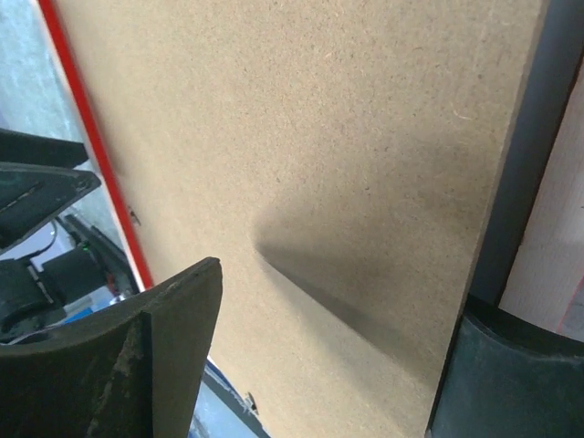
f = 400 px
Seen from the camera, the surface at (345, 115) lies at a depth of 98 mm.
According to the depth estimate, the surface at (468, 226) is 81 mm from the camera.
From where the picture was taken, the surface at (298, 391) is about 203 mm away.
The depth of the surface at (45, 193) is 305 mm.
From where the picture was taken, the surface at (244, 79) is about 130 mm away.
